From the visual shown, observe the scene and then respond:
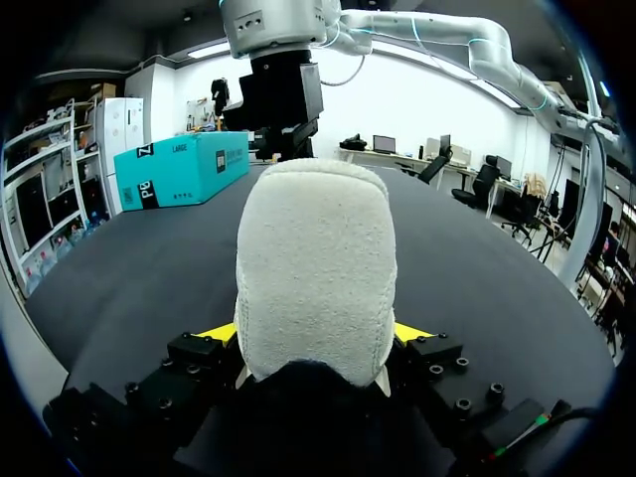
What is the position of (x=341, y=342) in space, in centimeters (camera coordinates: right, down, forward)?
(0.9, 3.5, 6.9)

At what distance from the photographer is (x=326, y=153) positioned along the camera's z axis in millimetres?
2928

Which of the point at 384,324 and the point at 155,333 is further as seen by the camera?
the point at 155,333

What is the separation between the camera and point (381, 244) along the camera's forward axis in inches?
2.85

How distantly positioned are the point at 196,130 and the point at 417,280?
3.775 metres

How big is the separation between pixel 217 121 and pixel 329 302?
3025 millimetres

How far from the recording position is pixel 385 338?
7.2cm

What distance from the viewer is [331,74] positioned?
2378 mm

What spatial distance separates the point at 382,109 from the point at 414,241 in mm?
3204

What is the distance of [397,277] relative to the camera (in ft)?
0.675

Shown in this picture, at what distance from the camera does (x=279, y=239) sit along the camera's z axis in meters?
0.072

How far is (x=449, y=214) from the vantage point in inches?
15.95

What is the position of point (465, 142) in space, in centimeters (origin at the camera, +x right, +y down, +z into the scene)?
(270.6, -183.1, 276.1)

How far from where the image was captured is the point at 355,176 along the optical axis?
7.4cm

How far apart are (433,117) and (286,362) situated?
12.610ft

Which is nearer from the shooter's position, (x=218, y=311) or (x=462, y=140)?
(x=218, y=311)

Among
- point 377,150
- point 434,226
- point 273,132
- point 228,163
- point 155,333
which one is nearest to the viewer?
point 155,333

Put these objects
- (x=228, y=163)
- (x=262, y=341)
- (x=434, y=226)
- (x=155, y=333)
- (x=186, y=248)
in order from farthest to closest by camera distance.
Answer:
(x=228, y=163), (x=434, y=226), (x=186, y=248), (x=155, y=333), (x=262, y=341)

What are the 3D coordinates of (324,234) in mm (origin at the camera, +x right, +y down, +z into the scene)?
(3, -3, 72)

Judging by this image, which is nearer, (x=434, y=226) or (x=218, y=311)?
(x=218, y=311)

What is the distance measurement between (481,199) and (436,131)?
53.15 inches

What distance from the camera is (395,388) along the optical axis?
0.074 metres

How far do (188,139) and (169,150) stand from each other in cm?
5.4
